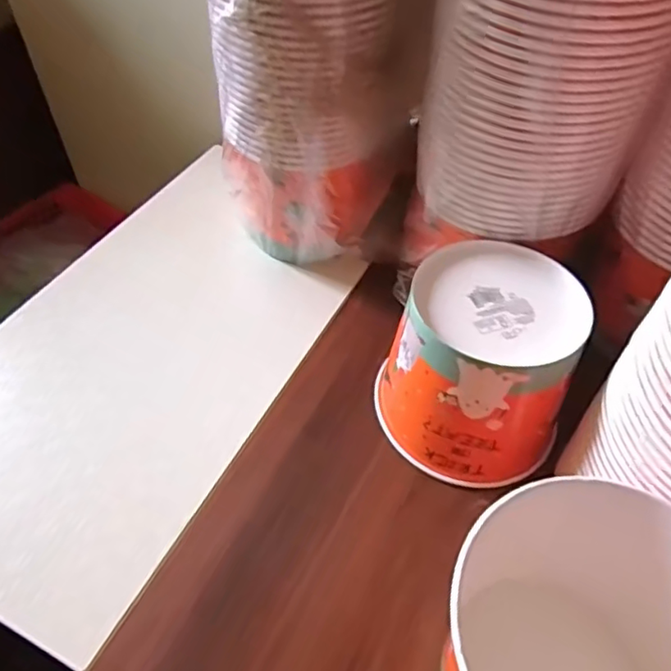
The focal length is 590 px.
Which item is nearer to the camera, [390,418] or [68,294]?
[390,418]

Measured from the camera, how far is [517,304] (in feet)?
1.48

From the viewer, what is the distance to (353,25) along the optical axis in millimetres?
439

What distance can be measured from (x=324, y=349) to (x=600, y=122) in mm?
304

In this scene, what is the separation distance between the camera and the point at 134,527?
0.45 metres

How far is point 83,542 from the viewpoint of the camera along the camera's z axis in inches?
17.53

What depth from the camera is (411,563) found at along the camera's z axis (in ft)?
1.46

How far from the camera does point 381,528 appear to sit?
0.46 meters

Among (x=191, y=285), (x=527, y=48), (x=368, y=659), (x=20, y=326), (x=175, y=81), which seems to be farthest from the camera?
(x=175, y=81)

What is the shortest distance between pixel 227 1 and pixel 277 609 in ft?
1.53

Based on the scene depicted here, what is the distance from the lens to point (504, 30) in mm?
369

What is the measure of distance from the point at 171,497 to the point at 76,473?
8.4 cm

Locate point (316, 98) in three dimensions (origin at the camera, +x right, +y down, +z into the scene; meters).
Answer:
(-0.015, -0.186, 0.464)

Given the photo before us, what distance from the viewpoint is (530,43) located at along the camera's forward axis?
1.182ft

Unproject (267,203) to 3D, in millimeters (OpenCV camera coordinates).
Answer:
(-70, -135, 602)

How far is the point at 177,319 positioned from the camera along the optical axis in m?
0.63

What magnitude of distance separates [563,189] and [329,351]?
0.26m

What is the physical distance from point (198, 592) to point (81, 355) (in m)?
0.27

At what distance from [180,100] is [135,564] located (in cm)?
111.1

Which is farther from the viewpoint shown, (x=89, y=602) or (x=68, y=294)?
(x=68, y=294)

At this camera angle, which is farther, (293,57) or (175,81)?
(175,81)

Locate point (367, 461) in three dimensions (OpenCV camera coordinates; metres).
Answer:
(0.027, 0.106, 0.499)

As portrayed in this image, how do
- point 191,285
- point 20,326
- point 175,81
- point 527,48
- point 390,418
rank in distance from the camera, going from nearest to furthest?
point 527,48, point 390,418, point 20,326, point 191,285, point 175,81
